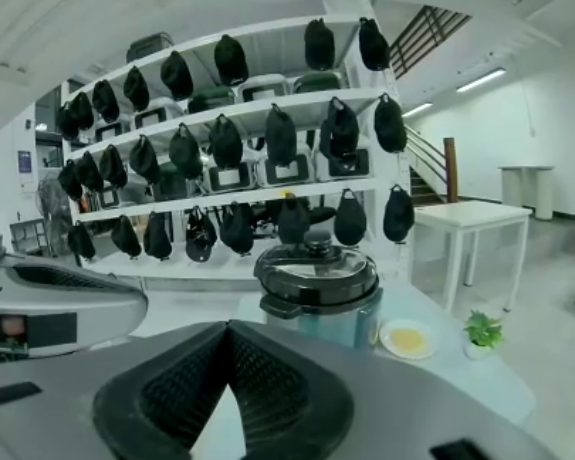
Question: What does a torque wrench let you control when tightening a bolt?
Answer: How much twisting force is applied

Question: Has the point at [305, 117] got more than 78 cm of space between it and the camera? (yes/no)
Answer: Yes

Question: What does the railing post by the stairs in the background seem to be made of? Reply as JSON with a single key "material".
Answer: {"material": "wood"}

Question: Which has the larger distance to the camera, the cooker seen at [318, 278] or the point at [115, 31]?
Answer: Comparing the cooker seen at [318, 278] with the point at [115, 31], the object at greater depth is the point at [115, 31].

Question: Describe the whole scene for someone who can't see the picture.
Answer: A gripper reaches toward a pale tabletop where an electric cooker, a plate with something yellow on it and a small potted plant are set out. Behind them, a tall white shelving unit holds cases, with rows of black drawstring bags hanging from its shelves. To the right is an open, bright room with a white table and a staircase.

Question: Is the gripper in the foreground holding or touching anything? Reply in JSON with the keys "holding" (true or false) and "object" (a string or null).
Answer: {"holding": false, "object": null}

